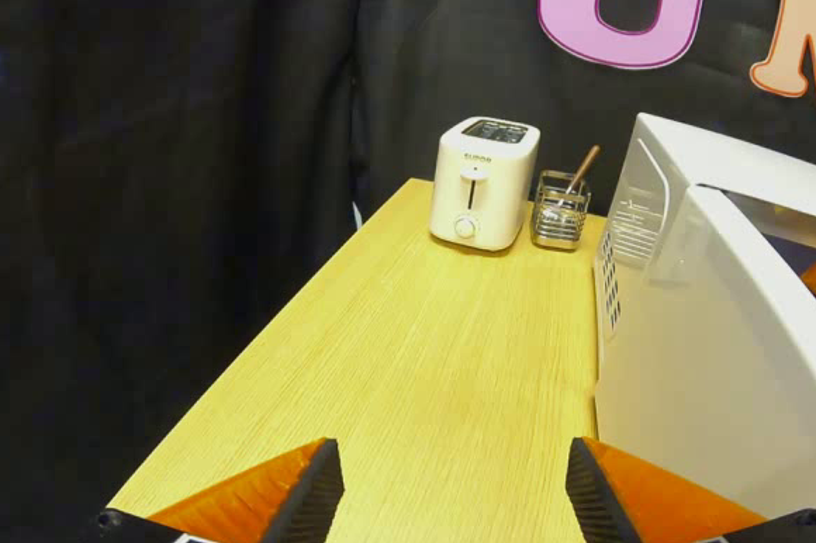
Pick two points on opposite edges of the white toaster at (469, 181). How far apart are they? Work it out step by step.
Actual size ≈ 12.5 cm
Opposite edges: (434, 175), (528, 192)
Size in the image = √((528 - 434)² + (192 - 175)²) = 96 px
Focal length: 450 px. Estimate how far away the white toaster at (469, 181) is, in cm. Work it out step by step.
Distance = focal length × actual size / size in the image = 450 × 12.5 / 96 = 58.6 cm
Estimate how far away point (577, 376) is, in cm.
41.1
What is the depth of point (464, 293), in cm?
51.0
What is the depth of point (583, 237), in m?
0.68
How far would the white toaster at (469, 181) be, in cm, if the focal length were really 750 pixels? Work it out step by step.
Distance = focal length × actual size / size in the image = 750 × 12.5 / 96 = 97.7 cm
